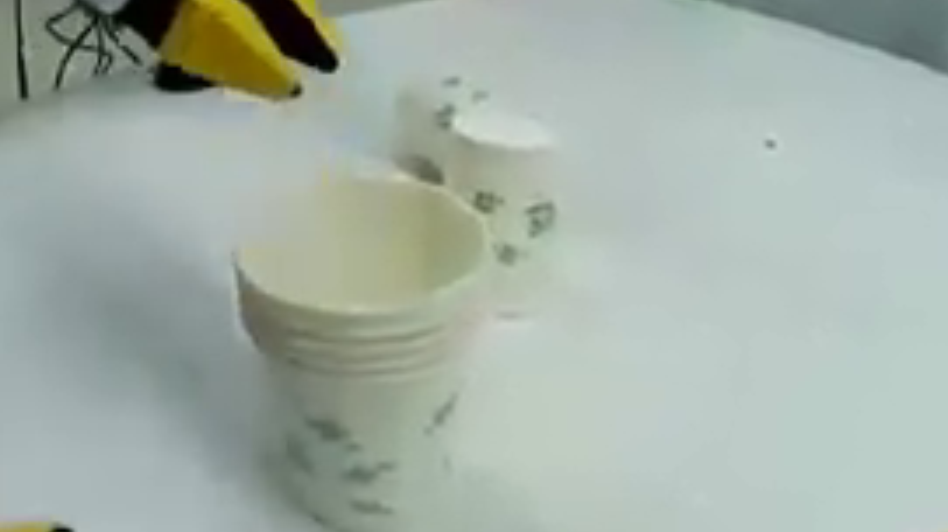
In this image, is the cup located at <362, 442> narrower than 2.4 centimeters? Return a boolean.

false

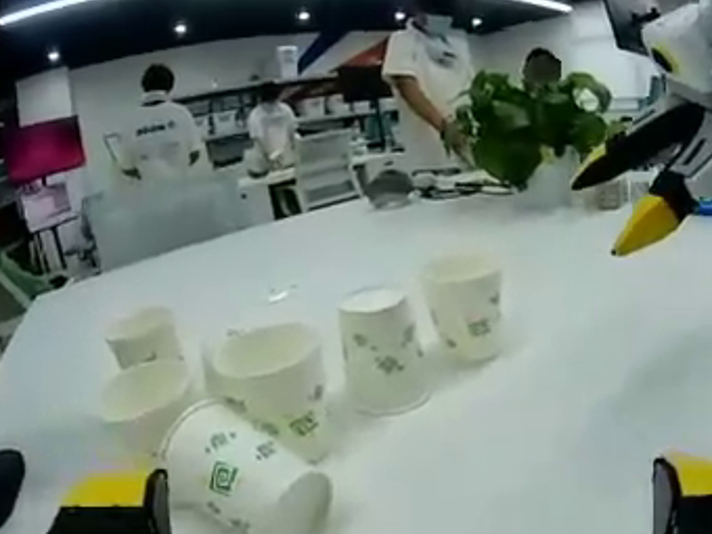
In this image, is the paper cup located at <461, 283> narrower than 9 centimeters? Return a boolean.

true

